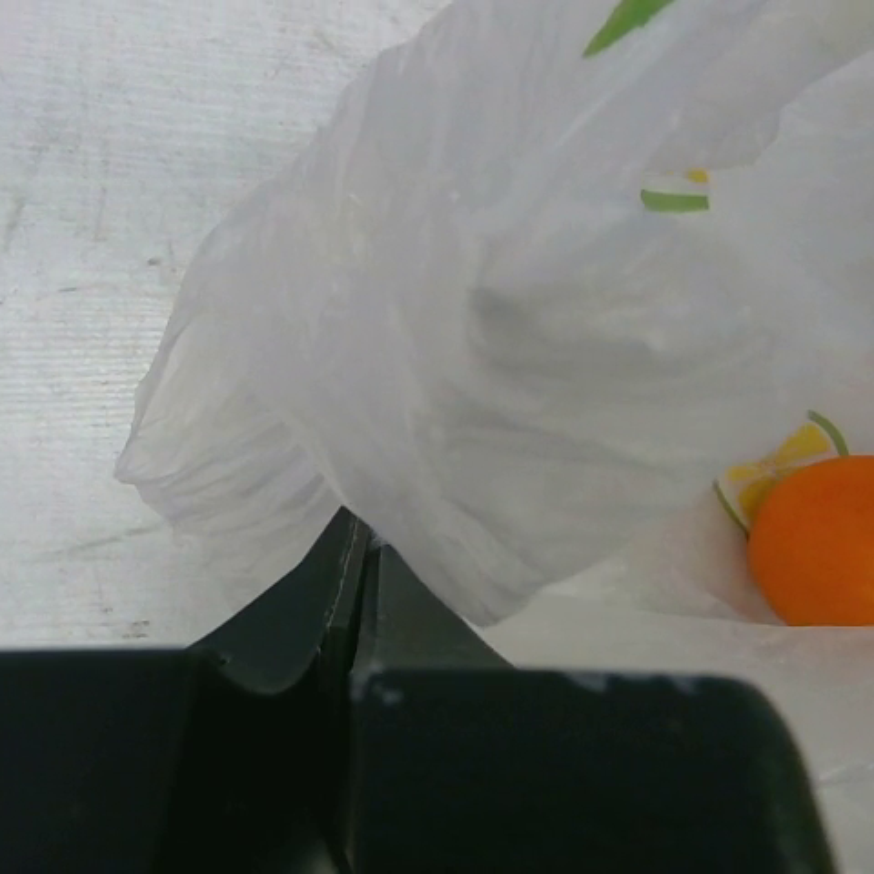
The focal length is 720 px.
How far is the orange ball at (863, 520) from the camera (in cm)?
27.7
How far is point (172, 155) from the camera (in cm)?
26.0
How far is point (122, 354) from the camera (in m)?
0.254
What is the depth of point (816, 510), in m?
0.270
